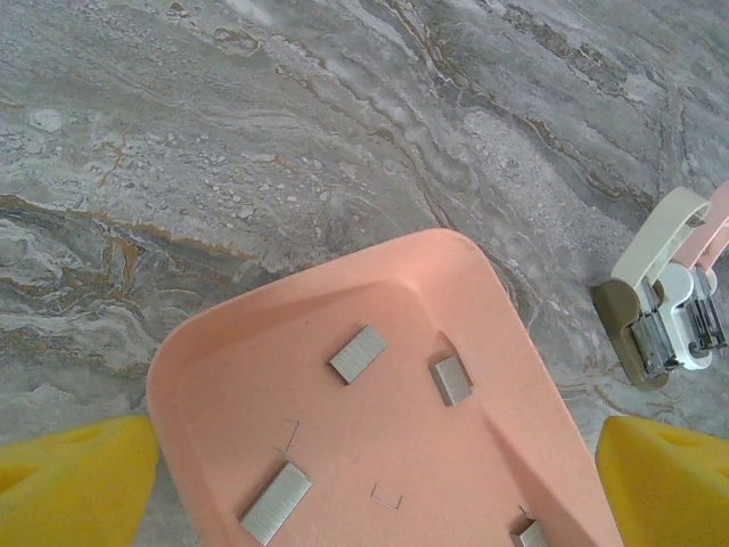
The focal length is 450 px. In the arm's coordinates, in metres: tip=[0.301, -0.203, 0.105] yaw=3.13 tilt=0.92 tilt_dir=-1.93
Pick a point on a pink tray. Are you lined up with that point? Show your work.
Pink tray: pixel (501, 456)
Spot straight below the gripper: (281, 450)
Error right in the picture ≈ 0.101 m
Error up in the picture ≈ -0.002 m
Picture right, in the arm's axes = (cos(yaw), sin(yaw)) = (cos(3.13), sin(3.13)) = (-1.000, 0.012)
Picture up, in the arm's axes = (-sin(yaw), cos(yaw)) = (-0.012, -1.000)
Move = error right · picture right + error up · picture up = 0.101 · (-1.000, 0.012) + (-0.002) · (-0.012, -1.000) = (-0.101, 0.003) m
New position = tip + move = (0.301, -0.203) + (-0.101, 0.003) = (0.200, -0.200) m
Distance to move = √((-0.101)² + 0.003²) = 0.101 m
Lined up (within 0.02 m)? 0.101 ≥ 0.02, so no
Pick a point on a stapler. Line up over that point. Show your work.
Stapler: pixel (661, 291)
Spot straight below the gripper: (281, 450)
Error right in the picture ≈ 0.204 m
Error up in the picture ≈ 0.084 m
Picture right, in the arm's axes = (cos(yaw), sin(yaw)) = (cos(3.13), sin(3.13)) = (-1.000, 0.012)
Picture up, in the arm's axes = (-sin(yaw), cos(yaw)) = (-0.012, -1.000)
Move = error right · picture right + error up · picture up = 0.204 · (-1.000, 0.012) + 0.084 · (-0.012, -1.000) = (-0.205, -0.082) m
New position = tip + move = (0.301, -0.203) + (-0.205, -0.082) = (0.096, -0.285) m
Distance to move = √((-0.205)² + (-0.082)²) = 0.221 m
Lined up already (within 0.02 m)? 0.221 ≥ 0.02, so no
